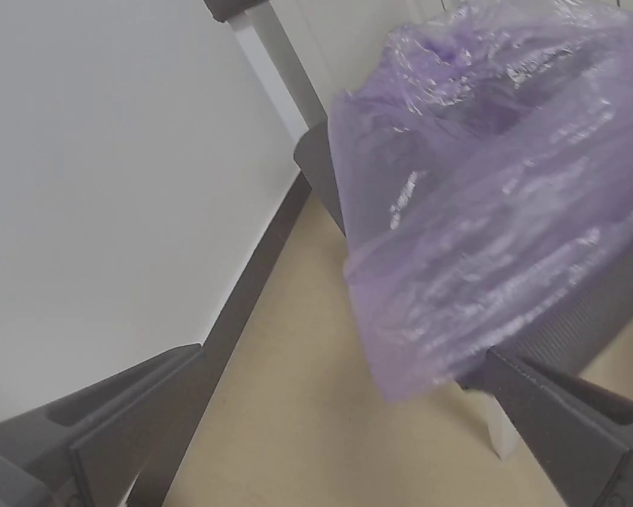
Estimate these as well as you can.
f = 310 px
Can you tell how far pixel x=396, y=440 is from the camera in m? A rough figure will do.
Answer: 0.49 m
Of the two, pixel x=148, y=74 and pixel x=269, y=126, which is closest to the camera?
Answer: Pixel x=148, y=74
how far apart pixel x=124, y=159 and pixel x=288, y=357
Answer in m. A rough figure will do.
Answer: 0.55 m
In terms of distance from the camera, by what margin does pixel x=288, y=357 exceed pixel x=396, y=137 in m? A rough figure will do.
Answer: 0.56 m
